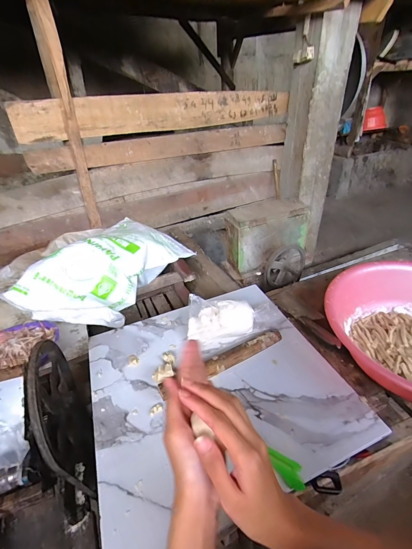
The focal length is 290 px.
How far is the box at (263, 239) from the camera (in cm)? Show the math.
Edges: (226, 237), (306, 237)
Physical span ~ 35.1 cm
Apparent span = 306 - 226 = 80 px
Depth = focal length * physical span / apparent span = 290 * 35.1 / 80 = 127.2 cm
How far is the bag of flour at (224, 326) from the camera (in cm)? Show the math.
Edges: (187, 322), (253, 322)
Physical span ~ 16.0 cm
Apparent span = 253 - 187 = 66 px
Depth = focal length * physical span / apparent span = 290 * 16.0 / 66 = 70.3 cm
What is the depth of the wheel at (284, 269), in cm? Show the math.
Edges: (284, 245), (284, 286)
Physical span ~ 17.0 cm
Apparent span = 286 - 245 = 41 px
Depth = focal length * physical span / apparent span = 290 * 17.0 / 41 = 120.2 cm
